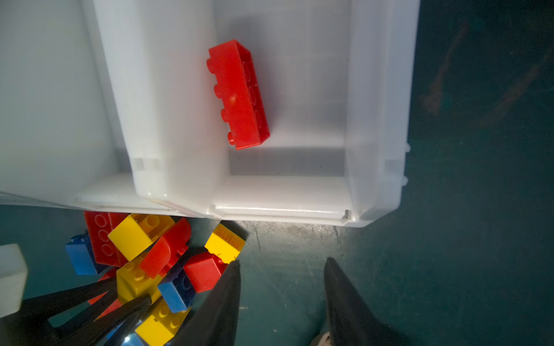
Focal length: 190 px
The distance between the lens and the red brick seen at (238,94) is 5.0 in.
The surface at (299,32) has a depth from the camera of 5.6 in.
The surface at (69,94) appears at a camera distance of 6.1 in.
